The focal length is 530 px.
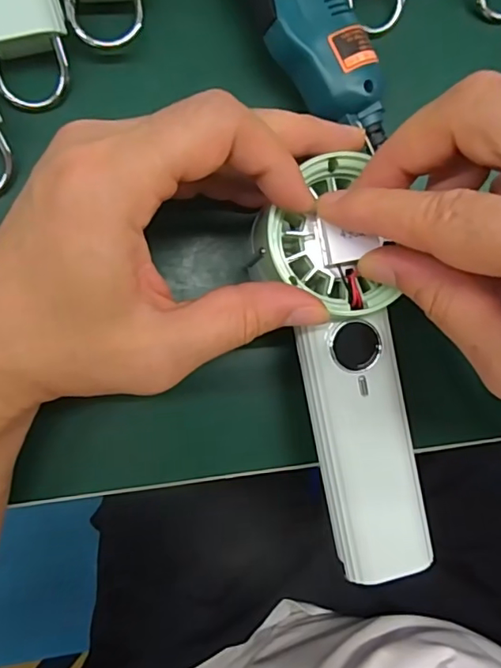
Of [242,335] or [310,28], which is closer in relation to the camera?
[242,335]

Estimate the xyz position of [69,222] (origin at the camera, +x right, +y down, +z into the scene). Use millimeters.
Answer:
(-52, -32, 153)

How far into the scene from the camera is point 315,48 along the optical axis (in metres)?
0.226

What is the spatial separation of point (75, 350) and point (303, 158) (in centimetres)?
10.9

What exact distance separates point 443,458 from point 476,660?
0.143m

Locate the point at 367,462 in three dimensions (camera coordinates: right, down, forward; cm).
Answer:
(4.8, 5.3, 22.2)

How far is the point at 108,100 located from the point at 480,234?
184mm

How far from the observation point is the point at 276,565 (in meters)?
0.382

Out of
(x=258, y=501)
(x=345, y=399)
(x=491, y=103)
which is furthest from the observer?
(x=258, y=501)

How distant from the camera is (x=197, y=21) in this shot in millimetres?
258

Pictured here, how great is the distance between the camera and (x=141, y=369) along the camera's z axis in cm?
17.1

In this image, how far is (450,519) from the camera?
410mm

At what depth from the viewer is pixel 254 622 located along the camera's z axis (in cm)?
36.9

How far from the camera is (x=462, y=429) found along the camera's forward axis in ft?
0.923

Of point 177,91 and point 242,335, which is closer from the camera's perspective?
point 242,335

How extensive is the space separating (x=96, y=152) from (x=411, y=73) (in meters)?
0.214

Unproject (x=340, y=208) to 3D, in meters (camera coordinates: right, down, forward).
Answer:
(0.032, -0.044, 0.187)

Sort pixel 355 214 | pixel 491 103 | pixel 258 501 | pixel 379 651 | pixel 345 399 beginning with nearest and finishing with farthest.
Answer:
1. pixel 491 103
2. pixel 355 214
3. pixel 345 399
4. pixel 379 651
5. pixel 258 501

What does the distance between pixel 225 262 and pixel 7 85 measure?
0.122 m

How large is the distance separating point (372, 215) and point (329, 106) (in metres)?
0.083

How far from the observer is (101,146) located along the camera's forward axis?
5.99 inches

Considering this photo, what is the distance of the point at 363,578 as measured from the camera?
0.225 m

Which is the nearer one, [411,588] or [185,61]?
[185,61]
